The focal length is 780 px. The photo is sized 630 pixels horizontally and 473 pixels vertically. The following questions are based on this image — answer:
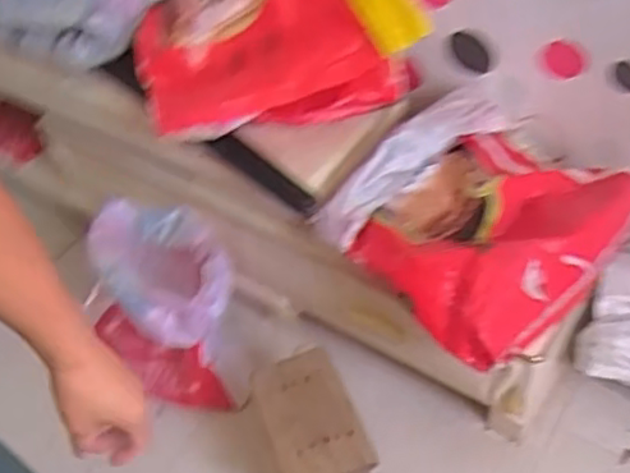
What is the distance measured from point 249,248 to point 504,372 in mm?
540

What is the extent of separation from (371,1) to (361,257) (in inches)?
16.41

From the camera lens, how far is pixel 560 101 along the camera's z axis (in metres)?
1.391

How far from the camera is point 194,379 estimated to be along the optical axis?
1.500m

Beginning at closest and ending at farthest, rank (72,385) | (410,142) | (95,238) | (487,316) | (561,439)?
1. (72,385)
2. (487,316)
3. (410,142)
4. (561,439)
5. (95,238)

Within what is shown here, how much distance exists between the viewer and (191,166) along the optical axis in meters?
1.430

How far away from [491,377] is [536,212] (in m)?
0.286

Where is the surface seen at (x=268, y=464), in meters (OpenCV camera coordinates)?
(-0.083, 0.412, 1.392)

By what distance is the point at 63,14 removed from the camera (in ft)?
4.767

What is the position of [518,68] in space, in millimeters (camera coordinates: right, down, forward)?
(361, -298, 1392)

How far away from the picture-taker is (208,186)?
4.761 feet

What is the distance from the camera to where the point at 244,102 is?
4.068 ft

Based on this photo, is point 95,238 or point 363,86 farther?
point 95,238

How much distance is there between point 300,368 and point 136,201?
1.740 feet

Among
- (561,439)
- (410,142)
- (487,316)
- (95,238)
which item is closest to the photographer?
(487,316)

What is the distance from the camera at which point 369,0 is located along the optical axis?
127.9 centimetres

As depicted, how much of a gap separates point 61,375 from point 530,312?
2.443 feet

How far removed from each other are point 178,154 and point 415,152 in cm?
43.8

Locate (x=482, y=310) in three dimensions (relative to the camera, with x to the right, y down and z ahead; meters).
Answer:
(0.245, 0.108, 1.137)

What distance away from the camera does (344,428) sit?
4.165ft

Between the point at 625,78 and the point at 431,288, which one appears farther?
the point at 625,78

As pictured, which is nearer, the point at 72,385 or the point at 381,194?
the point at 72,385

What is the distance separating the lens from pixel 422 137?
126.3 centimetres
